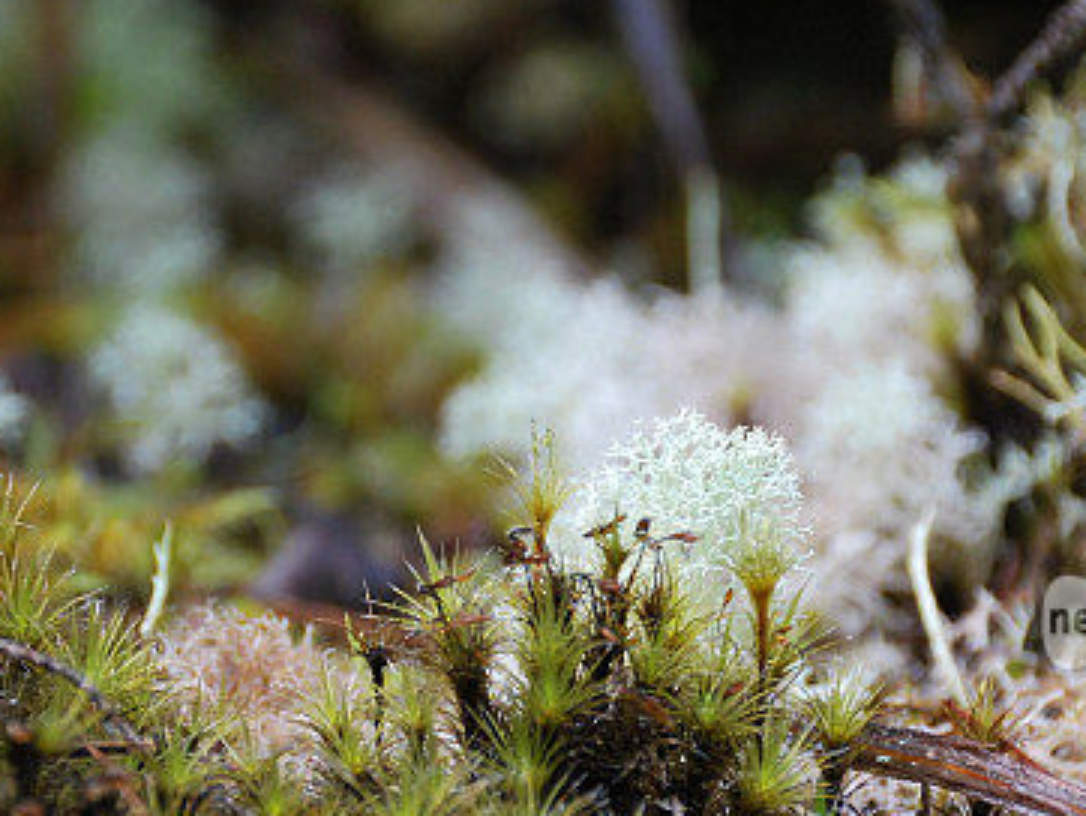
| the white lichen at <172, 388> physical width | 0.028 metres |
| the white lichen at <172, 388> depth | 0.351 metres |
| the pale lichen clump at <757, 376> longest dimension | 0.087 metres |
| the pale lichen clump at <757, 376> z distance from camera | 0.316 metres |
